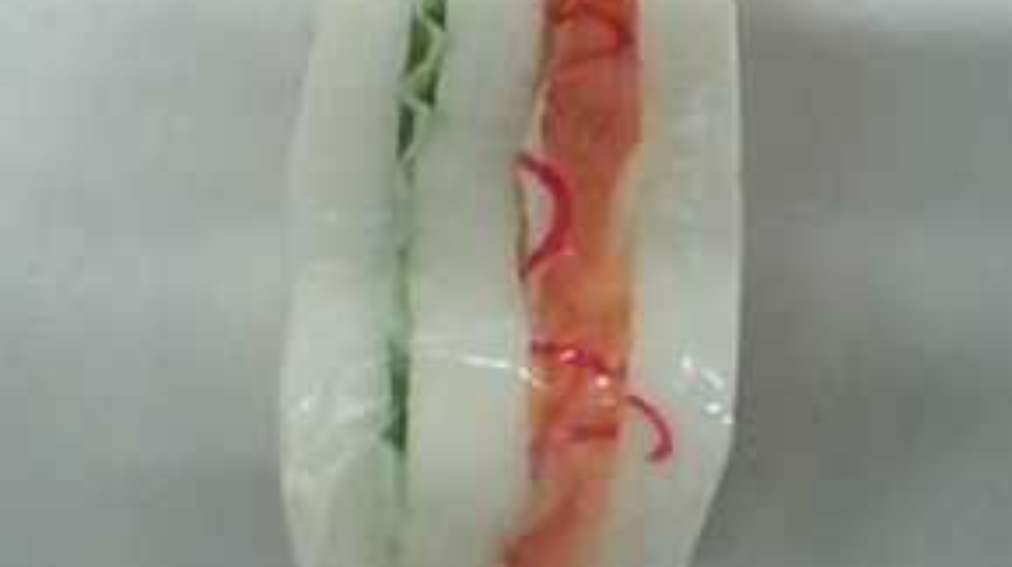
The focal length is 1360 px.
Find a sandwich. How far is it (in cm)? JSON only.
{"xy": [520, 344], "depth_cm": 12.9}
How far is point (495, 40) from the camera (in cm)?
15.0
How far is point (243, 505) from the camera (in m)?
0.23
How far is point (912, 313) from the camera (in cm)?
22.3
